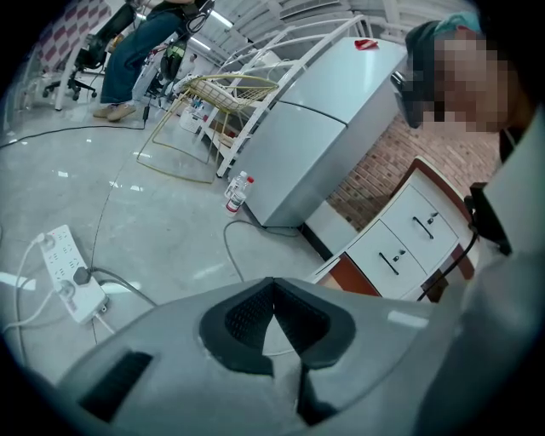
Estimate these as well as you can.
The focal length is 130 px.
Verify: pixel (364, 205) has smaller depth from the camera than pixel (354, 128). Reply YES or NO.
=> NO.
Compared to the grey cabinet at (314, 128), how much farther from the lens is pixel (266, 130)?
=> 175 mm.
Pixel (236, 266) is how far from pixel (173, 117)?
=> 2416 mm.
